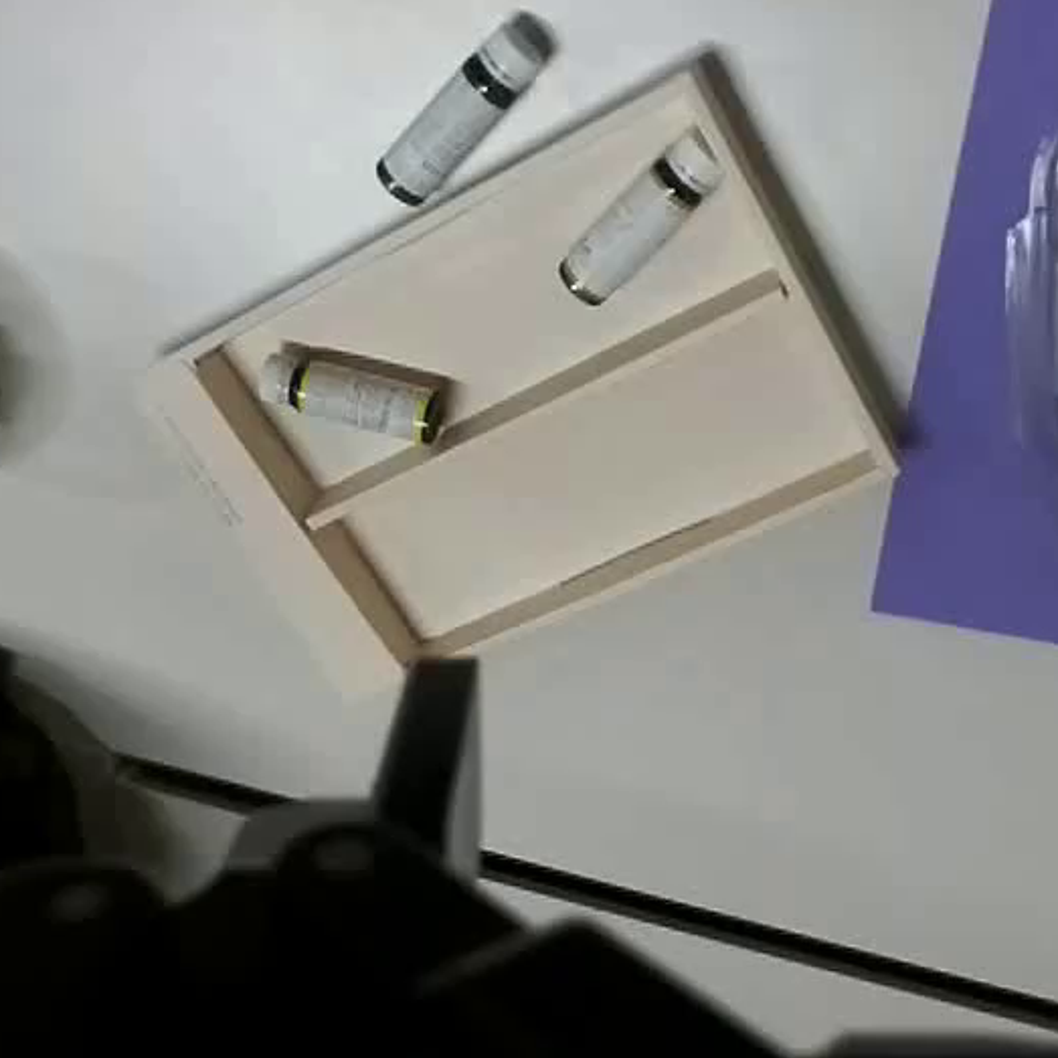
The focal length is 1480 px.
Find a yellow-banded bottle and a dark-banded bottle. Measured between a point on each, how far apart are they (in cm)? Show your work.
Yellow-banded bottle: at (369, 397), depth: about 63.3 cm
Dark-banded bottle: at (632, 229), depth: about 58.0 cm
Difference across the image: about 12.7 cm
Depth difference = 63.3 - 58.0 = 5.3 cm
Straight-line distance = sqrt(difference across the image^2 + depth difference^2) = sqrt(12.7^2 + 5.3^2) = 13.8 cm
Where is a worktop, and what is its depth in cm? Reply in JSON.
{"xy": [116, 21], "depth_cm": 60.2}
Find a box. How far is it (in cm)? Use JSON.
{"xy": [601, 496], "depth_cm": 65.6}
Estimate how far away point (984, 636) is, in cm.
66.1
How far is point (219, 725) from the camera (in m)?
0.765
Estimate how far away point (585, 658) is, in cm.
70.4
